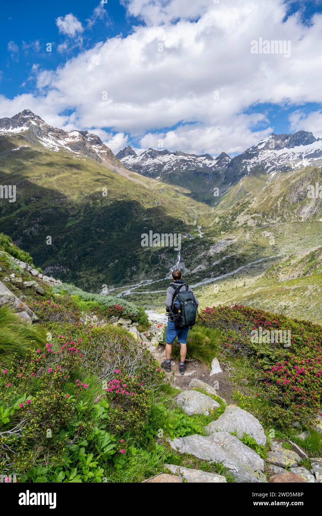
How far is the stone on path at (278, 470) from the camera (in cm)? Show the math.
Edges: (269, 466), (285, 471)
Physical span ≈ 34.2 cm
Apparent span = sqrt((285 - 269)^2 + (471 - 466)^2) = 17 px
Focal length ≈ 230 px
Depth = focal length * physical span / apparent span = 230 * 34.2 / 17 = 462.7 cm
